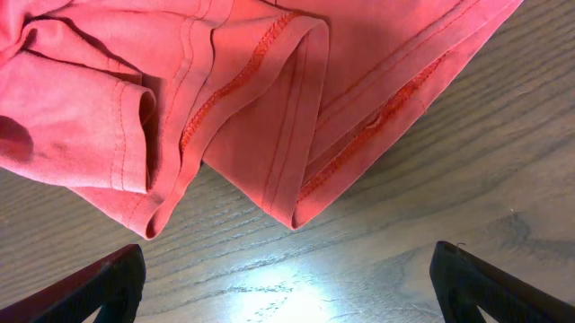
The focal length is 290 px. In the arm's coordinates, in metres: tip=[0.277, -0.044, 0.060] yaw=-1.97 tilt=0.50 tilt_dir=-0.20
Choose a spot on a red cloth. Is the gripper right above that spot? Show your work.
Red cloth: pixel (153, 85)
Where the gripper would land: (297, 231)
Gap right in the image ≈ -0.086 m
Gap up in the image ≈ 0.083 m
Image right, in the arm's axes = (cos(yaw), sin(yaw)) = (cos(-1.97), sin(-1.97)) = (-0.389, -0.921)
Image up, in the arm's axes = (-sin(yaw), cos(yaw)) = (0.921, -0.389)
Move = gap right × image right + gap up × image up = -0.086 × (-0.389, -0.921) + 0.083 × (0.921, -0.389) = (0.110, 0.047) m
Goal = tip + move = (0.277, -0.044) + (0.110, 0.047) = (0.387, 0.003) m
Length of the move = √(0.110² + 0.047²) = 0.120 m
Lined up (within 0.02 m)? 0.120 ≥ 0.02, so no
